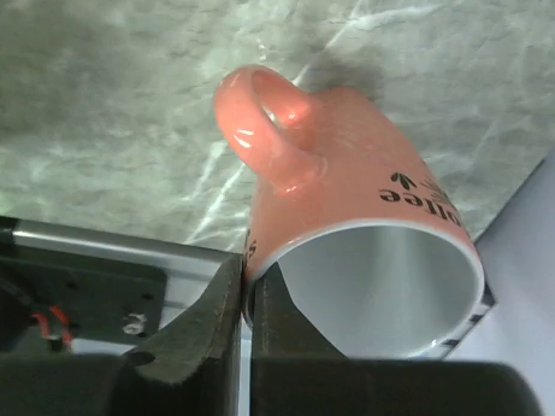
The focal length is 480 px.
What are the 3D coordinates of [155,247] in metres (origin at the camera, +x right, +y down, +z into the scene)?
(-0.064, 0.021, 0.247)

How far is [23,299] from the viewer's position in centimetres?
24.5

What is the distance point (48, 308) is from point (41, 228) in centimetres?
6.0

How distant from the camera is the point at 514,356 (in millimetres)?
264

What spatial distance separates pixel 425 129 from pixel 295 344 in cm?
14.5

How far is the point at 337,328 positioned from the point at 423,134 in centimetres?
9.3

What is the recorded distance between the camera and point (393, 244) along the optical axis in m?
0.17

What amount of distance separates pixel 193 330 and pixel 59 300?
0.21 metres

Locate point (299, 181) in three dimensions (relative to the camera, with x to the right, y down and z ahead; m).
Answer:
(0.006, -0.007, 0.127)

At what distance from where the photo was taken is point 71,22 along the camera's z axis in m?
0.16

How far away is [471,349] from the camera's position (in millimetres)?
303

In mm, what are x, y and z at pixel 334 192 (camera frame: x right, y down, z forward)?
(14, -4, 121)

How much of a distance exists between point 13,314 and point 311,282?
16.3cm

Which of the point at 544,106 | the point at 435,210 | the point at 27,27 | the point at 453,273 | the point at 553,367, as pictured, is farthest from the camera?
the point at 553,367

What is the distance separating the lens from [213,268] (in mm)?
256

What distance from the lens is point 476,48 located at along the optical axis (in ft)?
0.58

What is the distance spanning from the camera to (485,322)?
0.29 m

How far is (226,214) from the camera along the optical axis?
232mm

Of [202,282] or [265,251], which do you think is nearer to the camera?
[265,251]

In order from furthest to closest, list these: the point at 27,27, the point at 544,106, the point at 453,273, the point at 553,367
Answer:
the point at 553,367, the point at 544,106, the point at 27,27, the point at 453,273

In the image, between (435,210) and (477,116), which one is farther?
(477,116)

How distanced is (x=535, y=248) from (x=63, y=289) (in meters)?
0.26

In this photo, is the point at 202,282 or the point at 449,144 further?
the point at 202,282
